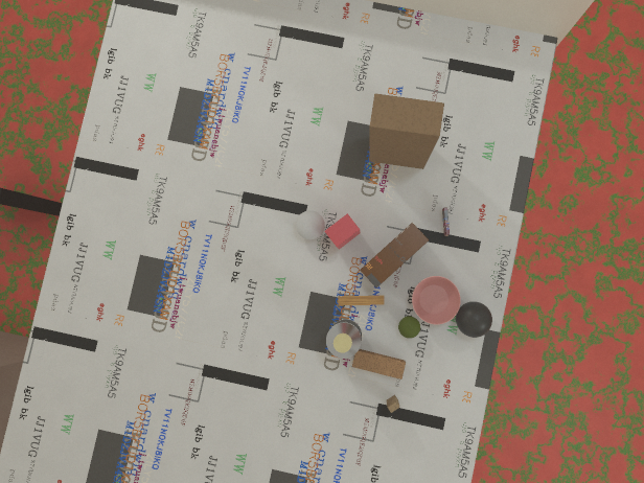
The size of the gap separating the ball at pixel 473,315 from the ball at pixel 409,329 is 6.4 cm.
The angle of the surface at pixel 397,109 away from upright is 90°.
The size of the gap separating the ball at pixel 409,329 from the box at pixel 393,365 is 4.2 cm.
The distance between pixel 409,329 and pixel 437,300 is 8.1 cm.
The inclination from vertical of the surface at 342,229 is 90°.
